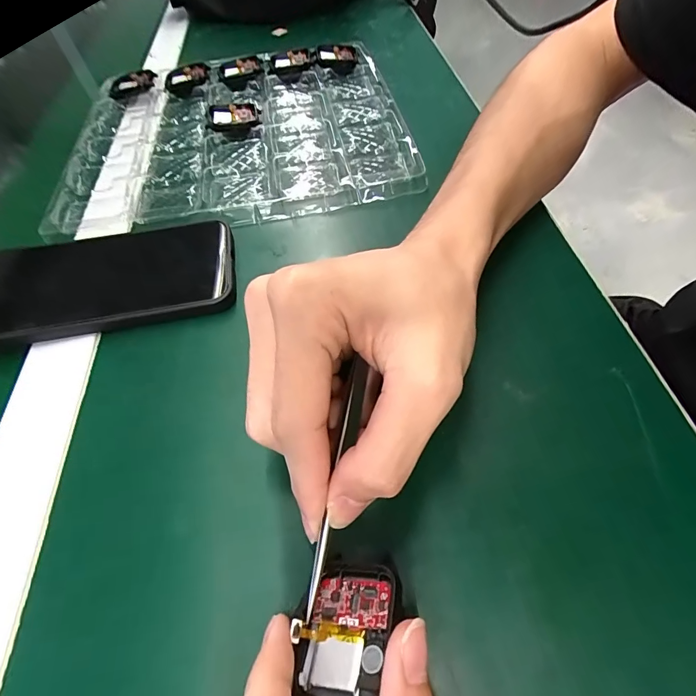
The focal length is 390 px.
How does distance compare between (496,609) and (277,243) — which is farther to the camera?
(277,243)

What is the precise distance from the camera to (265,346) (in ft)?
0.494

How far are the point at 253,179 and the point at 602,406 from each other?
0.936 feet

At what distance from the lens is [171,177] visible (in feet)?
1.043

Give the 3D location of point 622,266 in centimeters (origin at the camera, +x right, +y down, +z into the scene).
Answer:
(91.0, -26.9, 128.6)

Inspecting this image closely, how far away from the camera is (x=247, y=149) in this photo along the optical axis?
1.088ft

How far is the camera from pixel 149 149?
34.0cm

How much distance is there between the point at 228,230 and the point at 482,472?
0.709ft

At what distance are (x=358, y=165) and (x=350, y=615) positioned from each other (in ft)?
0.966

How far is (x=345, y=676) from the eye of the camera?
0.406ft

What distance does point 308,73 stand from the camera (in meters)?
0.390

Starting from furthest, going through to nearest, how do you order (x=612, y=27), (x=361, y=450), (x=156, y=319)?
1. (x=612, y=27)
2. (x=156, y=319)
3. (x=361, y=450)

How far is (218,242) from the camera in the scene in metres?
0.261

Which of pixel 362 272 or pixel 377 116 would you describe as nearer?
pixel 362 272

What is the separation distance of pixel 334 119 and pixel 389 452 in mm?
327

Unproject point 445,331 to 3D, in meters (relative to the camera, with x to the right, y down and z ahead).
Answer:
(0.037, -0.006, 0.146)

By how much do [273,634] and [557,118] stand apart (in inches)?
12.18

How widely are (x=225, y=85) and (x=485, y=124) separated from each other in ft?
0.956

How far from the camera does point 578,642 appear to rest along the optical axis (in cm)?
14.2

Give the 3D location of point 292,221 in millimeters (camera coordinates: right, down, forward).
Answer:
(-40, -92, 282)

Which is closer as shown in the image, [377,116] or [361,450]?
[361,450]

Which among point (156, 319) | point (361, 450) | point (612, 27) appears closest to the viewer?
point (361, 450)

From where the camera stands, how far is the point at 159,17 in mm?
589
